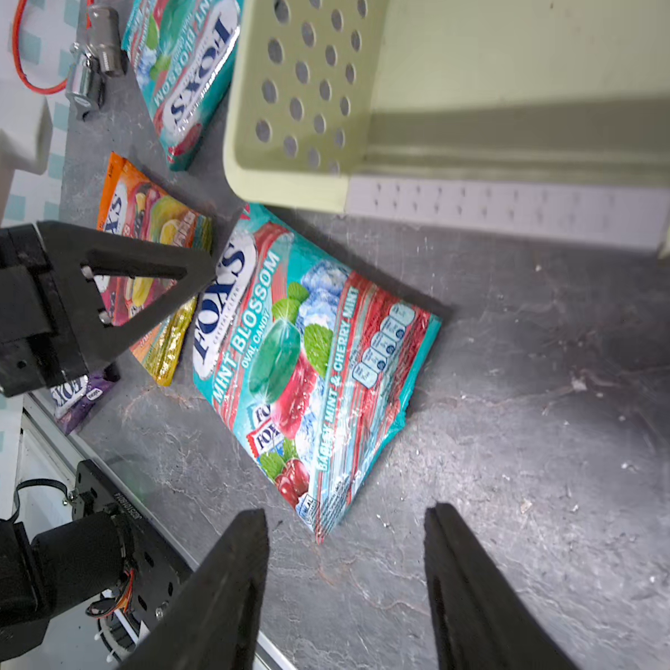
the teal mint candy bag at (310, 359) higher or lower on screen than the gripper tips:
Higher.
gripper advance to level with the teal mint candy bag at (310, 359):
10.9 centimeters.
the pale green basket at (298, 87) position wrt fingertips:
Left: 2.2 centimeters, up: 10.1 centimeters, forward: 13.1 centimeters.
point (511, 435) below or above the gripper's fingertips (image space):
Above.
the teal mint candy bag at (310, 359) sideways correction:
Left: 2.0 centimeters.
